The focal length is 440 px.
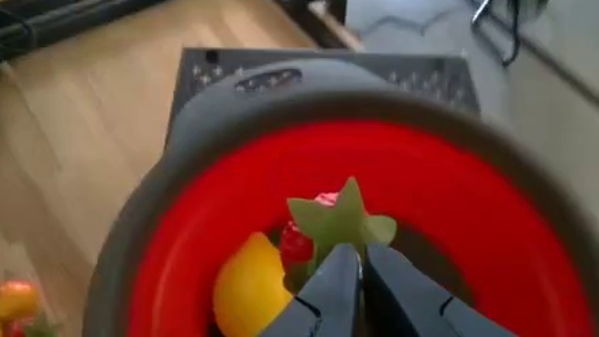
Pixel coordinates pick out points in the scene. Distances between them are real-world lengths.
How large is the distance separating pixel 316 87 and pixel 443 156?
7.0 cm

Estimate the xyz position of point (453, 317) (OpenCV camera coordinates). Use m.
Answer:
(0.024, 0.023, 0.065)

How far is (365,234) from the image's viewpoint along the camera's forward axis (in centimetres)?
12.5

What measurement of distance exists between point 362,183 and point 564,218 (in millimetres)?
95

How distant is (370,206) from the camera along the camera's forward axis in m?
0.237

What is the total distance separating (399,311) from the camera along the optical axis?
69 mm

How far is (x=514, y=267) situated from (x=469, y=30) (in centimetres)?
181.3

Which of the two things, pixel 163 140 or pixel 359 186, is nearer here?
pixel 359 186

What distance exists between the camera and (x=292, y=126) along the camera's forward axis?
207mm

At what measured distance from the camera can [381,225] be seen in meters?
0.134

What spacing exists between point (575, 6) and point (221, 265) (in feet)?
7.327

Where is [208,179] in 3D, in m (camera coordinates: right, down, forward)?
(-0.039, 0.005, 0.194)

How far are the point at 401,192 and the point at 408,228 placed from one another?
22 mm

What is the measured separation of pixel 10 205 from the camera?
1.354ft

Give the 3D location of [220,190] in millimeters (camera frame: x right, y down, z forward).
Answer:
(-35, 10, 201)

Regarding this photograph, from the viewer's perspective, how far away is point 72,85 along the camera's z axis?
48.8cm

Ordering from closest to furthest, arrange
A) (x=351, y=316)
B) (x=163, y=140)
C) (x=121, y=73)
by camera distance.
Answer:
(x=351, y=316) < (x=163, y=140) < (x=121, y=73)

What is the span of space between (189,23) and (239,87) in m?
0.382

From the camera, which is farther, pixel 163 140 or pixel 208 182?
pixel 163 140

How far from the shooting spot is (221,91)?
201mm

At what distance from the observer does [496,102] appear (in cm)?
158.5

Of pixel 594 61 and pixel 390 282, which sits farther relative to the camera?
pixel 594 61

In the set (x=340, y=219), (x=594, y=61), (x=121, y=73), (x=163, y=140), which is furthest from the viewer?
(x=594, y=61)
